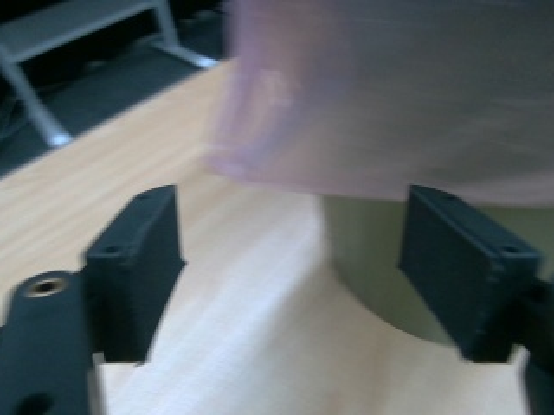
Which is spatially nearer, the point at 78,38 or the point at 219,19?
the point at 78,38

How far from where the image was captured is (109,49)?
1926mm

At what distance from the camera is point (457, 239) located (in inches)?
3.25

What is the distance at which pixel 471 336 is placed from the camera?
80 millimetres

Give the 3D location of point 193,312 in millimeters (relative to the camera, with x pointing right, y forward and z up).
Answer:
(-53, 234, -66)

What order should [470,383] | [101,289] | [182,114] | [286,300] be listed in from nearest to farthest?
[101,289], [470,383], [286,300], [182,114]

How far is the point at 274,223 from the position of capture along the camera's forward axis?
277 millimetres

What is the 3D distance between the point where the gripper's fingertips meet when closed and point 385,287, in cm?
10.8

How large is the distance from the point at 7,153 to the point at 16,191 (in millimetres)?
1448

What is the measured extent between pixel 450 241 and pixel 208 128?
31.8 centimetres

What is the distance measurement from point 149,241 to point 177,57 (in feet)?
6.761

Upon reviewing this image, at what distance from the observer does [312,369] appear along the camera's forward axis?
0.205 m

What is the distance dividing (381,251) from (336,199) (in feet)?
0.110

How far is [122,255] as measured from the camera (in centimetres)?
7.0

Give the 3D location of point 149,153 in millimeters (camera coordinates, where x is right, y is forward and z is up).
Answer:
(-121, 352, 52)

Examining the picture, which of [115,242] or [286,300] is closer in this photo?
[115,242]

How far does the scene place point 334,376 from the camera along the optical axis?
202mm

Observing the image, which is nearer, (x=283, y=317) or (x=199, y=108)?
(x=283, y=317)

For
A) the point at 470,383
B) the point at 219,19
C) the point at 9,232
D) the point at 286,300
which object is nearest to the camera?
the point at 470,383

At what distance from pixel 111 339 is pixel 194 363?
0.152 m

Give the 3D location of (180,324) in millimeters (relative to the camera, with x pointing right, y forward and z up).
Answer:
(-59, 229, -72)

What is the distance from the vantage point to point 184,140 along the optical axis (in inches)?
14.18

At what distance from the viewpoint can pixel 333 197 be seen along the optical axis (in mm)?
194

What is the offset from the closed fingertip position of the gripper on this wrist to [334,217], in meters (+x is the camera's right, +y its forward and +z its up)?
(0.026, 0.090, 0.002)

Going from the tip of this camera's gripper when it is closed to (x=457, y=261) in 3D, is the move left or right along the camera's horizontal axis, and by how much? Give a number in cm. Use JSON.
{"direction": "right", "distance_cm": 3.4}

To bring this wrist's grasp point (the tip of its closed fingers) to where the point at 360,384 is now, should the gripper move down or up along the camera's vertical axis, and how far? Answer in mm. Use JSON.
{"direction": "down", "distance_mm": 86}
